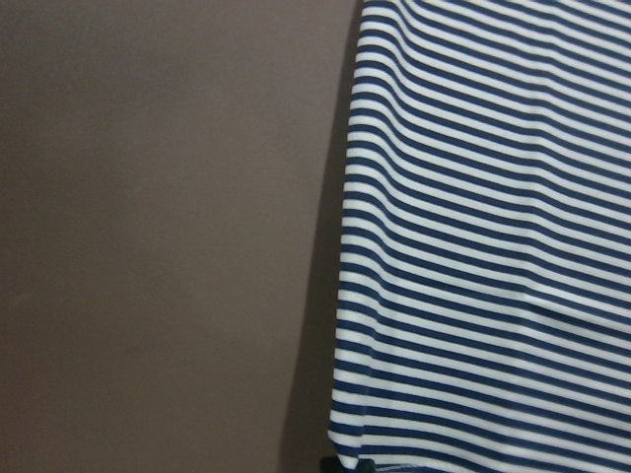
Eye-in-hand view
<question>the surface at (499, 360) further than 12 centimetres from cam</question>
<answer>Yep</answer>
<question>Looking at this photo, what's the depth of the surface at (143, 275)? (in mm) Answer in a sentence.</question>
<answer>Seen from the camera, the surface at (143, 275) lies at a depth of 167 millimetres.</answer>
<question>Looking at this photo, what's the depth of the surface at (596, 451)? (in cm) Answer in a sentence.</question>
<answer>The z-distance from the camera to the surface at (596, 451) is 17.5 centimetres.</answer>
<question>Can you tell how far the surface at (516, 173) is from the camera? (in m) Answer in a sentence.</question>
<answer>In this image, the depth of the surface at (516, 173) is roughly 0.182 metres.</answer>
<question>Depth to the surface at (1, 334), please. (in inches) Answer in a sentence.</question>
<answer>The surface at (1, 334) lies at roughly 6.4 inches from the camera.</answer>
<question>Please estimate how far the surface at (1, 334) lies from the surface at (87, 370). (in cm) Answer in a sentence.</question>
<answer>The segment joining the surface at (1, 334) and the surface at (87, 370) has a length of 3.3 centimetres.</answer>
